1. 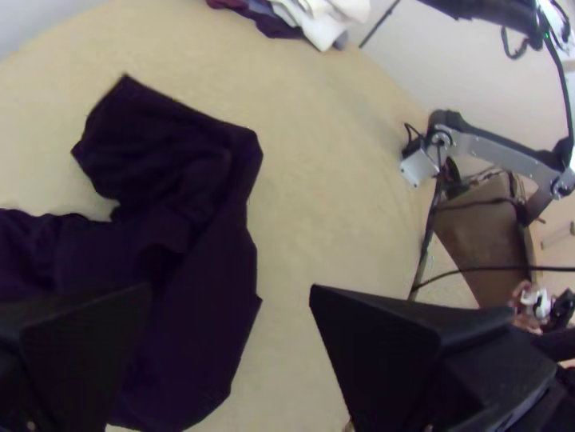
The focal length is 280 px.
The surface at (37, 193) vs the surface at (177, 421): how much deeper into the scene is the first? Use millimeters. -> 30 millimetres
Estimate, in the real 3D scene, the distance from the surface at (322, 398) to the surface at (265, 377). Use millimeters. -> 86 millimetres
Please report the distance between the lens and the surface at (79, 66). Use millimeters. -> 274 millimetres
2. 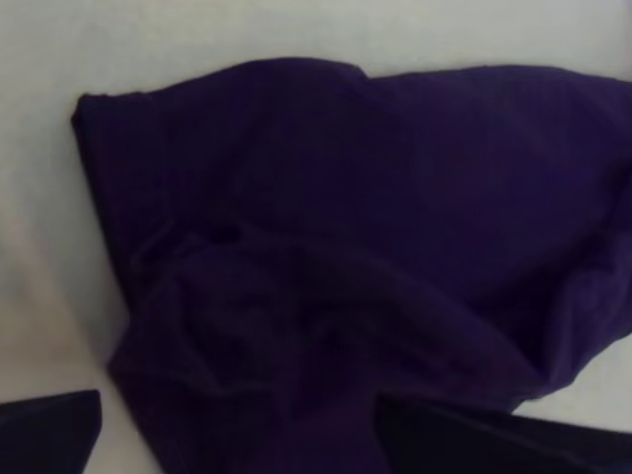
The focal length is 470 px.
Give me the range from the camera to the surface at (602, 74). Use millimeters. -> 348 millimetres
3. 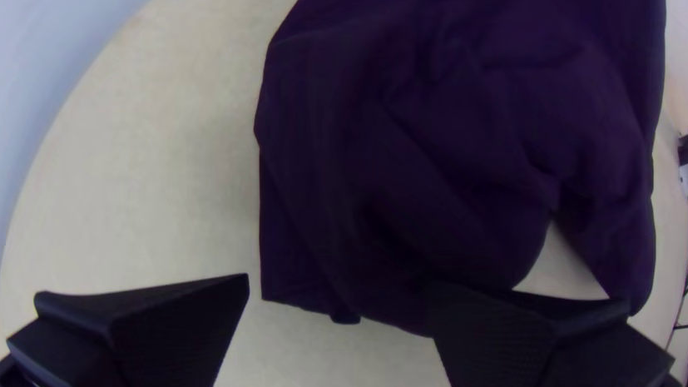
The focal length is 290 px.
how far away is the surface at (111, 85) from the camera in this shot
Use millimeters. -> 190 millimetres
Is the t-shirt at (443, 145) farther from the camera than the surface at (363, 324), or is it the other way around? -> The surface at (363, 324)
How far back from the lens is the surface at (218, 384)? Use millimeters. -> 145 millimetres
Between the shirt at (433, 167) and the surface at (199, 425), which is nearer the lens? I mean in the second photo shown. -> The surface at (199, 425)
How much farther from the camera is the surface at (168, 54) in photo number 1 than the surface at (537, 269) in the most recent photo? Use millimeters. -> 185 millimetres
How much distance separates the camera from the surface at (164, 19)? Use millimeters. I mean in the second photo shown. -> 141 millimetres
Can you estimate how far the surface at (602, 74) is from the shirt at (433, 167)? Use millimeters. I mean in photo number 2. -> 296 millimetres
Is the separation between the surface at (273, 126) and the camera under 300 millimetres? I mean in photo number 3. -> Yes
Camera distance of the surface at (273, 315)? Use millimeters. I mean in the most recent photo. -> 156 millimetres
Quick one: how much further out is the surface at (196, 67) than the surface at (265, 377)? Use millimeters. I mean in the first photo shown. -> 93 millimetres
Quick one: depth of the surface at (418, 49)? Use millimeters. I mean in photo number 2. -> 206 millimetres
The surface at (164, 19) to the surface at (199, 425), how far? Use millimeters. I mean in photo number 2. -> 132 millimetres
